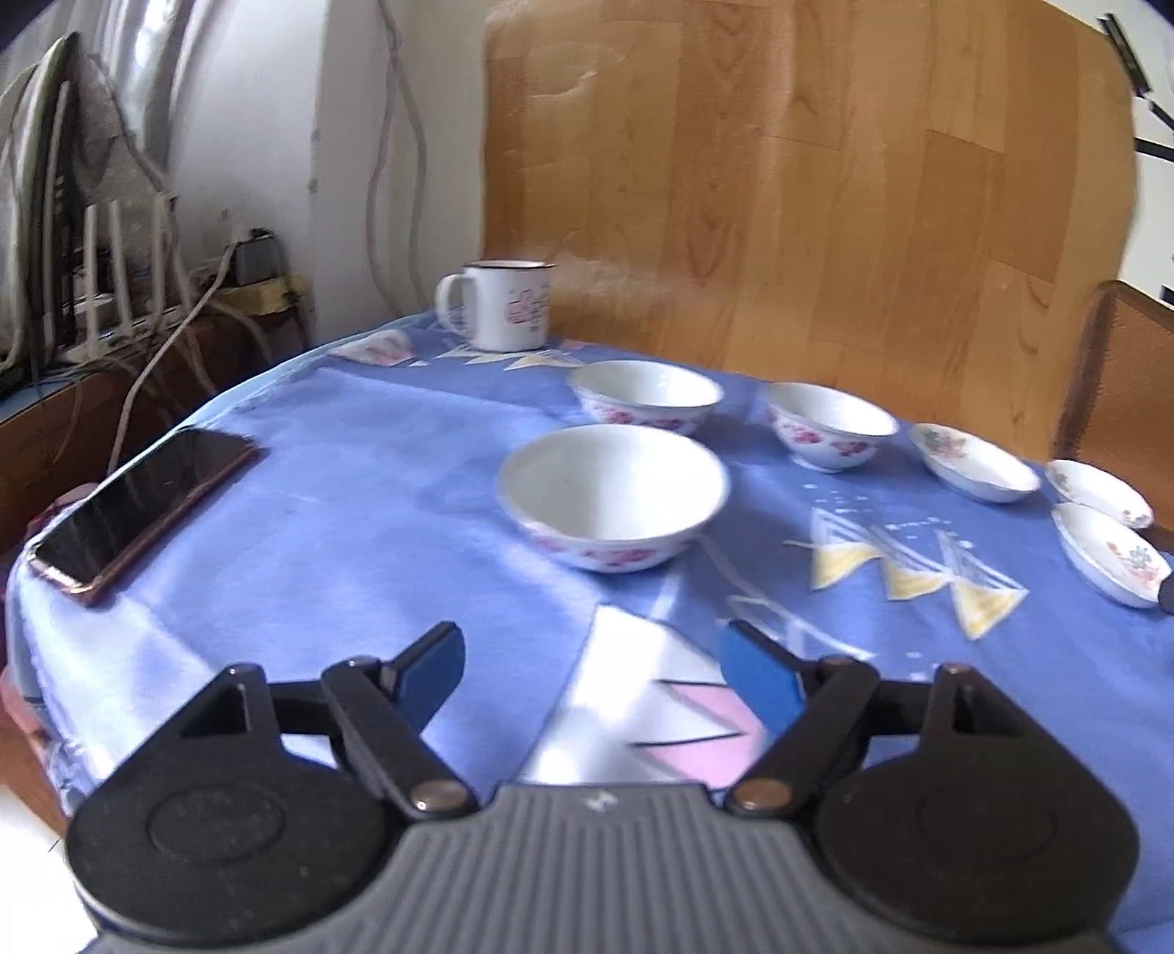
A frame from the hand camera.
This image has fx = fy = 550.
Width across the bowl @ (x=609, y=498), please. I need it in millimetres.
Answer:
It's about 91mm across.
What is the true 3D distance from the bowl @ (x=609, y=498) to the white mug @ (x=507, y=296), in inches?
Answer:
The distance is about 12.6in.
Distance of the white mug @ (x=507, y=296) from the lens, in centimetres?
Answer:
The white mug @ (x=507, y=296) sits about 49.5cm away.
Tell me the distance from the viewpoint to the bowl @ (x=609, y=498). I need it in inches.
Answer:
Approximately 10.3in.
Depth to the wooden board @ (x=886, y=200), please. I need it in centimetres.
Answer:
Close to 45.0cm.
